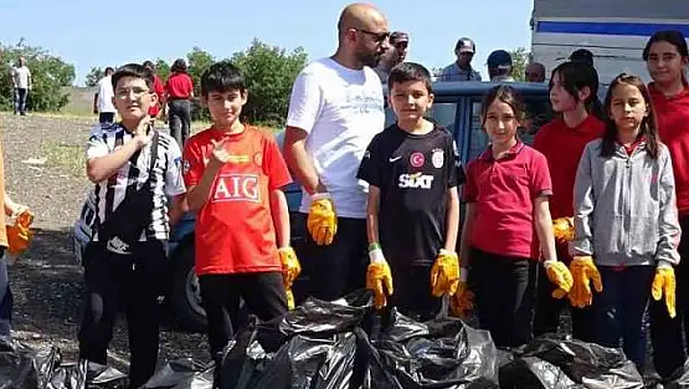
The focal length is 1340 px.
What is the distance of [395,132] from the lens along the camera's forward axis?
5472 millimetres

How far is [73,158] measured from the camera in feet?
60.6

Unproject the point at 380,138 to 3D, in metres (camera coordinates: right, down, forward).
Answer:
(0.15, -0.23, 5.45)

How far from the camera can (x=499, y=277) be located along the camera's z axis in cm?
566

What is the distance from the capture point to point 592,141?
5.76 m

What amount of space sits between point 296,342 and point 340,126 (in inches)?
39.9

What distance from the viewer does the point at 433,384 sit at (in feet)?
15.9

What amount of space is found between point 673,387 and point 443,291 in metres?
0.98

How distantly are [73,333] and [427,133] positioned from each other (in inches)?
123

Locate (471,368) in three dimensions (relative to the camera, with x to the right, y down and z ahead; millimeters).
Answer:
(468, 642, 4933)

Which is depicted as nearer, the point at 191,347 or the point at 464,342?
the point at 464,342

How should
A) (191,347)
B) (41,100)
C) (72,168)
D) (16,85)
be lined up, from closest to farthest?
(191,347) → (72,168) → (16,85) → (41,100)

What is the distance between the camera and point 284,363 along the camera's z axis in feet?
16.0

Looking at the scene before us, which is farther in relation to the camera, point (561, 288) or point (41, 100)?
point (41, 100)

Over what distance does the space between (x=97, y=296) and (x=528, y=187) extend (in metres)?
1.83

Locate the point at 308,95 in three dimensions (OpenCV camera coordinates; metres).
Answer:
(-0.15, -0.40, 5.46)

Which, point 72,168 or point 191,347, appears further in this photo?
point 72,168

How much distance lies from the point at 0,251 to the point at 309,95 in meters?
1.43

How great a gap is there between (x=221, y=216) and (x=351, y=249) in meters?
0.61

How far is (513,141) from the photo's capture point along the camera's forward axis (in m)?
5.67

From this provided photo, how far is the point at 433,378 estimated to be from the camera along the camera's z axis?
489 centimetres

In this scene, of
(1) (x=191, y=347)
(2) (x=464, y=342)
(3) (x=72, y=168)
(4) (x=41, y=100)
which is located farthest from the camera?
(4) (x=41, y=100)

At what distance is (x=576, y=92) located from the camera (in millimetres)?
5986
